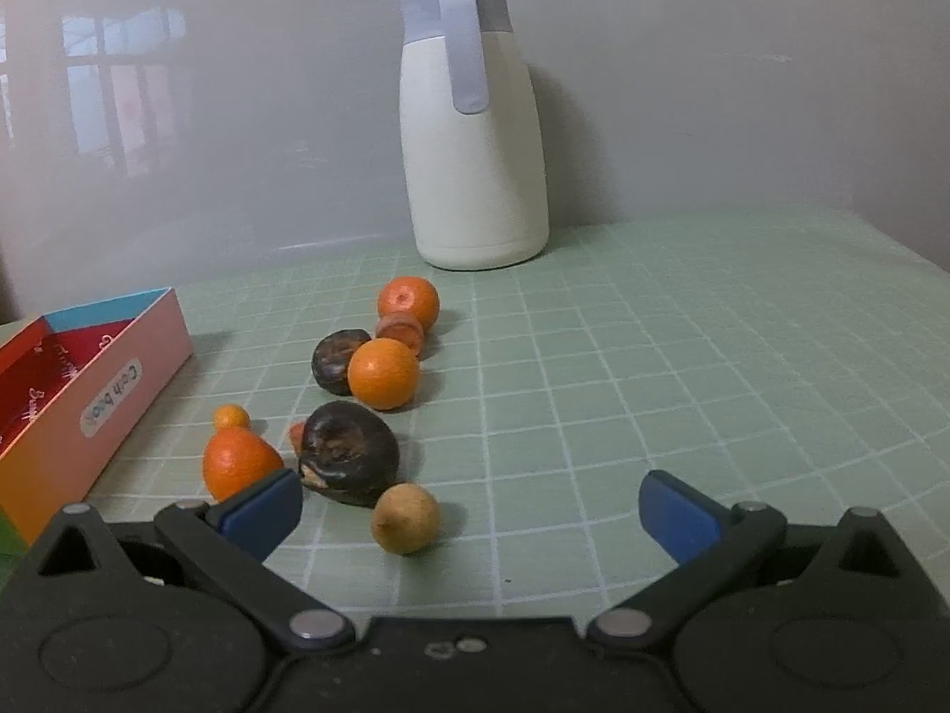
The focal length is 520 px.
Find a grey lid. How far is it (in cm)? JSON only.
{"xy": [423, 12], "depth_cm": 35.3}
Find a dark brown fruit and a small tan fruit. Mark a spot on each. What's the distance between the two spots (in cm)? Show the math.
Dark brown fruit: pixel (349, 454), depth ≈ 20.7 cm
Small tan fruit: pixel (406, 518), depth ≈ 17.6 cm
Gap in the image plane ≈ 3.2 cm
Depth gap = 20.7 - 17.6 = 3.1 cm
Total distance = √(gap in the image plane² + depth gap²) = √(3.2² + 3.1²) = 4.5 cm
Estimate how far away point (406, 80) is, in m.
0.392
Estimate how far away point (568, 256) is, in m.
0.453
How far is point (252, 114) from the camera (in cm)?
48.5
